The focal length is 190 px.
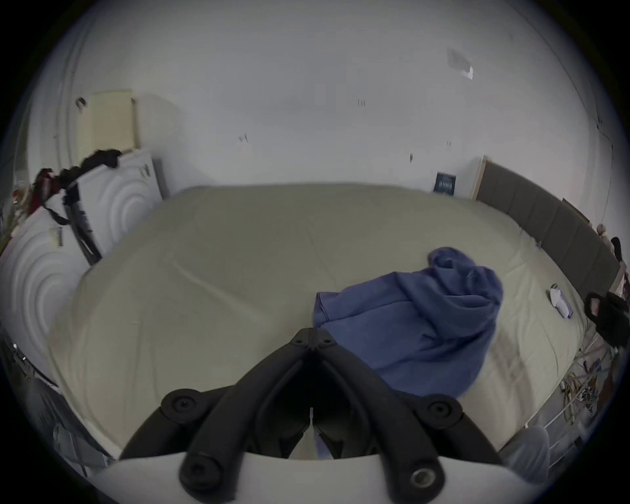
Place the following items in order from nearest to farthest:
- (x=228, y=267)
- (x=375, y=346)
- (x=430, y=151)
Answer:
(x=375, y=346) < (x=228, y=267) < (x=430, y=151)

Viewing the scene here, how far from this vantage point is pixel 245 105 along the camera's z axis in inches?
29.34

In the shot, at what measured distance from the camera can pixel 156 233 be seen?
50.9cm

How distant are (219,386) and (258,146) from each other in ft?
3.477

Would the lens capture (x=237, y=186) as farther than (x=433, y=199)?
Yes

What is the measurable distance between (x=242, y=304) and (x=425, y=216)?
69.0 cm

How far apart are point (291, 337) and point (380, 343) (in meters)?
0.134

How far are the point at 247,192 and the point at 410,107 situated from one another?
1.010 metres

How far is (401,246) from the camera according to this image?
0.467 metres

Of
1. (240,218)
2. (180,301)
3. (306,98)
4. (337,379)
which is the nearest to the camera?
(337,379)

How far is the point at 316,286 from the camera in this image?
35.3cm

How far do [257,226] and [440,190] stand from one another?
1190 millimetres

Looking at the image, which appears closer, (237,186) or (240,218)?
(240,218)

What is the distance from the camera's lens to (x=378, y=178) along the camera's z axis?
1.012 m

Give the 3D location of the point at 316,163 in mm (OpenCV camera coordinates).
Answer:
(7, -498, 959)

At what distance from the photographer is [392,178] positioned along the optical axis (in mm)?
1010

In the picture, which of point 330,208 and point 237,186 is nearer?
point 330,208

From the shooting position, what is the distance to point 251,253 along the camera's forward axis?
432 millimetres

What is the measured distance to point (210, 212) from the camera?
24.71 inches

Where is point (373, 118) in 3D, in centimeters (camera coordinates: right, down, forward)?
(31.4, -72.9, 80.5)

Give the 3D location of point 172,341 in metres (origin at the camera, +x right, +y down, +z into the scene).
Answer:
(-0.247, 0.153, 0.235)

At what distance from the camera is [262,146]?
35.21 inches

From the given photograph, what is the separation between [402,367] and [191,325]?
1.141 ft
